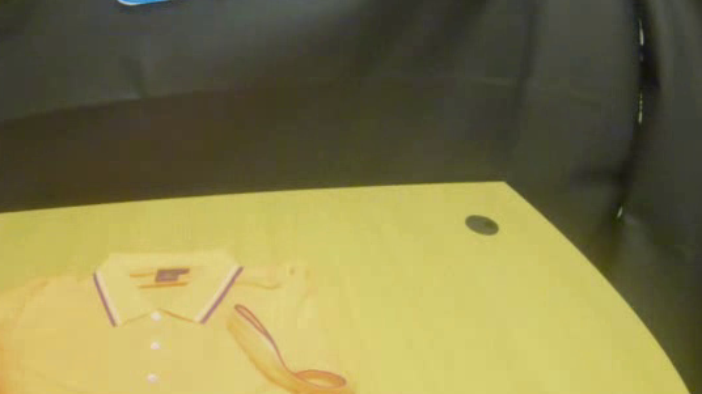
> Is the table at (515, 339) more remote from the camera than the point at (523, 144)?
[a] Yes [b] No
[b] No
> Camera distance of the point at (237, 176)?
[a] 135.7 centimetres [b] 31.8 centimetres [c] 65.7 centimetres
[c] 65.7 centimetres
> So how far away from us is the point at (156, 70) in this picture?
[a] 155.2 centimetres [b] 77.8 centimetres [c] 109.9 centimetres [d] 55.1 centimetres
[d] 55.1 centimetres
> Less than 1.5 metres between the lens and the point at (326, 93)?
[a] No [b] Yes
[b] Yes
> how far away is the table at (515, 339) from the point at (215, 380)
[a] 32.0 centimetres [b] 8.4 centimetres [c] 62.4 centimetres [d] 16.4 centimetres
[a] 32.0 centimetres
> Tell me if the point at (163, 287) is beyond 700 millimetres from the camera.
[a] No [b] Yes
[a] No
